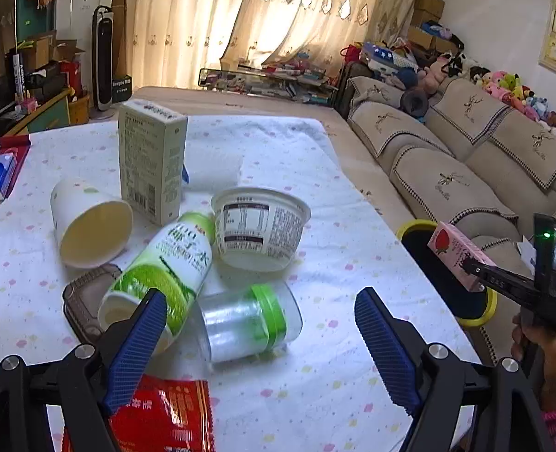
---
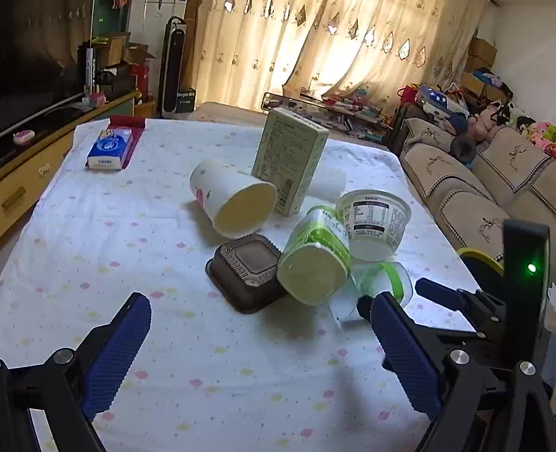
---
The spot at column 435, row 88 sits 238.0 cm from the camera.
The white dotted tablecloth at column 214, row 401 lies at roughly 17.7 cm from the camera.
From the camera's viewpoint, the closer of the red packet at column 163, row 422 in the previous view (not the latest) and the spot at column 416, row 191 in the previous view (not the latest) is the red packet at column 163, row 422 in the previous view (not the latest).
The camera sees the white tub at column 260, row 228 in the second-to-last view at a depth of 22.6 cm.
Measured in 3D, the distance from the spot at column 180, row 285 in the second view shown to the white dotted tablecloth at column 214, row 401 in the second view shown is 11.3 cm.
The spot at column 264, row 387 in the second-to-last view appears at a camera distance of 19.6 cm.
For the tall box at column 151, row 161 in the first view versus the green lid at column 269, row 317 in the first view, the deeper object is the tall box.
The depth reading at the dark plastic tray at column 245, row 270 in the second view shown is 24.7 cm.
